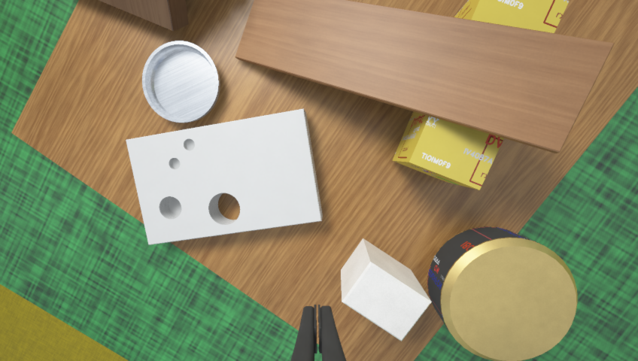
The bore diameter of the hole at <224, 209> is 24 millimetres.
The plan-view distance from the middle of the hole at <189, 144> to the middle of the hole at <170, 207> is 50 millimetres.
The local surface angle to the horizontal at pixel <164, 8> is 42 deg.
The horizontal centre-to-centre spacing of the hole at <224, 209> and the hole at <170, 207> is 41 millimetres.
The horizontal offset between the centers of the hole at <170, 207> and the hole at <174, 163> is 34 millimetres.
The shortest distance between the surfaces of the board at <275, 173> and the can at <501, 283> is 89 millimetres.
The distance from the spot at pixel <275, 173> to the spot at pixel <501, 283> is 164 millimetres.
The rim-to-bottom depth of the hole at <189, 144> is 4 millimetres.
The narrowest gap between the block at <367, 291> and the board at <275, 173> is 35 millimetres.
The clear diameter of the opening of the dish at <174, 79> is 54 millimetres.
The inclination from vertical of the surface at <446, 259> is 0 deg.
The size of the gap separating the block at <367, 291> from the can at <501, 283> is 12 millimetres.
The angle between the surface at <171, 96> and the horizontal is 0 deg.
